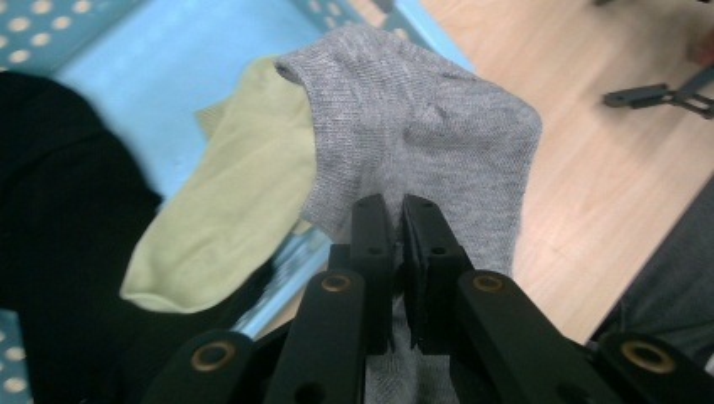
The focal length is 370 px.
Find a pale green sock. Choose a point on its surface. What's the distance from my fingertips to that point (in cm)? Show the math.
Where the fingertips would meet: at (388, 226), depth ≈ 11.4 cm
Pale green sock: at (228, 219), depth ≈ 23.7 cm
Ahead = object depth − fingertip depth = 23.7 − 11.4 = 12.3 cm
Right of the fingertips ≈ -9.3 cm
Down from the fingertips ≈ 0.4 cm
Total distance = √(ahead² + right² + down²) = √(12.3² + (-9.3)² + 0.4²) = 15.4 cm
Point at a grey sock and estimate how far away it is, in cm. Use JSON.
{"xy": [421, 127], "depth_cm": 13.3}
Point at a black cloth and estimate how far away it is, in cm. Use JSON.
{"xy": [59, 219], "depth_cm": 21.4}
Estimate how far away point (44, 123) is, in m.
0.213
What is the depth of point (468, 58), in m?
0.281
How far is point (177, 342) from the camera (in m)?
0.224
